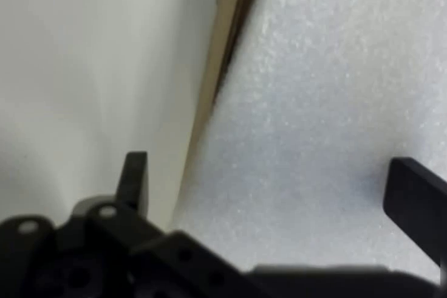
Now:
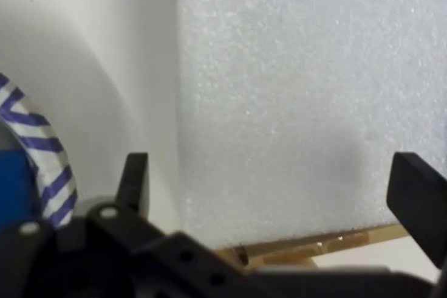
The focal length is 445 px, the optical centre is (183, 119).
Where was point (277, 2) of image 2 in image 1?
hidden
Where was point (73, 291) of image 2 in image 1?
on the gripper
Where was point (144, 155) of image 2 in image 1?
on the gripper
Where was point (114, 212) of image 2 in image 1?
on the gripper
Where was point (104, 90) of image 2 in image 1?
hidden
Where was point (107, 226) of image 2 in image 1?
on the gripper
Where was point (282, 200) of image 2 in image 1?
out of view
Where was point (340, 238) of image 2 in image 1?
out of view
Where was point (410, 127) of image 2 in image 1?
out of view
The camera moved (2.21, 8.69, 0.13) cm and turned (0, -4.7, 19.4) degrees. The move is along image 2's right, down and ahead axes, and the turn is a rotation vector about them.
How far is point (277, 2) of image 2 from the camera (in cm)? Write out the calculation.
Same point in image 1: hidden, so can't triangulate
Estimated depth ≈ 15.9 cm
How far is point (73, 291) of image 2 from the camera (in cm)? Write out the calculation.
Same point in image 1: it moves with the camera, so can't triangulate
Estimated depth ≈ 11.4 cm
